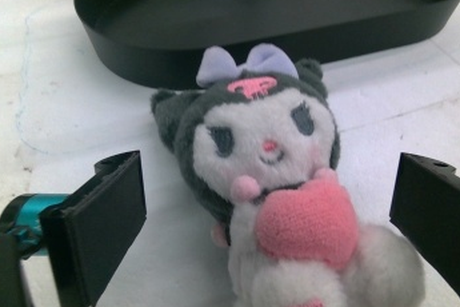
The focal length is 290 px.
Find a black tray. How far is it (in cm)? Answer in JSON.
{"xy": [152, 28], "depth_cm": 22.0}
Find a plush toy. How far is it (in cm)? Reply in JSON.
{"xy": [250, 134], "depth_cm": 9.4}
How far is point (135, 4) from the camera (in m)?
0.239
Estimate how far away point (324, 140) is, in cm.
9.7
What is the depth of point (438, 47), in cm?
21.1
